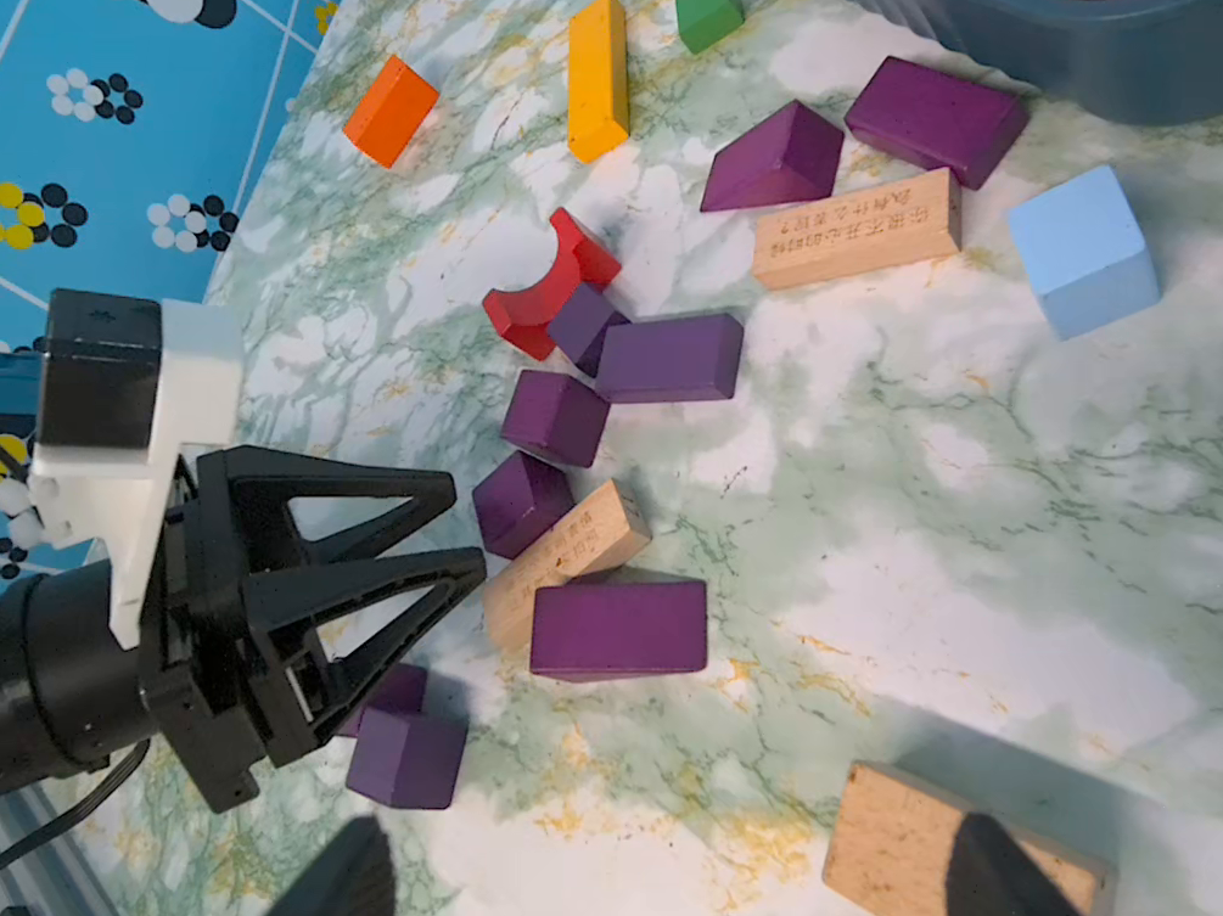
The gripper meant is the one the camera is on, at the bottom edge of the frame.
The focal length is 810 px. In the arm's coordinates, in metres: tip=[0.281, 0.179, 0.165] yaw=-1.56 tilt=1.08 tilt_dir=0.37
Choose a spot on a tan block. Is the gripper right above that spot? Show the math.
Tan block: pixel (890, 843)
Going straight down, the gripper lands at: (986, 877)
Gap right in the image ≈ -0.014 m
Gap up in the image ≈ 0.006 m
Image right, in the arm's axes = (cos(yaw), sin(yaw)) = (cos(-1.56), sin(-1.56)) = (0.011, -1.000)
Image up, in the arm's axes = (-sin(yaw), cos(yaw)) = (1.000, 0.011)
Move = gap right × image right + gap up × image up = -0.014 × (0.011, -1.000) + 0.006 × (1.000, 0.011) = (0.006, 0.014) m
Goal = tip + move = (0.281, 0.179) + (0.006, 0.014) = (0.287, 0.193) m
Length of the move = √(0.006² + 0.014²) = 0.015 m
Lined up (within 0.02 m)? 0.015 < 0.02, so yes
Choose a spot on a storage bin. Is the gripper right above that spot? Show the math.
Storage bin: pixel (1202, 49)
Going straight down, the gripper lands at: (986, 877)
Gap right in the image ≈ 0.098 m
Gap up in the image ≈ 0.174 m
Image right, in the arm's axes = (cos(yaw), sin(yaw)) = (cos(-1.56), sin(-1.56)) = (0.011, -1.000)
Image up, in the arm's axes = (-sin(yaw), cos(yaw)) = (1.000, 0.011)
Move = gap right × image right + gap up × image up = 0.098 × (0.011, -1.000) + 0.174 × (1.000, 0.011) = (0.175, -0.096) m
Goal = tip + move = (0.281, 0.179) + (0.175, -0.096) = (0.456, 0.083) m
Length of the move = √(0.175² + (-0.096)²) = 0.200 m
Lined up (within 0.02 m)? 0.200 ≥ 0.02, so no
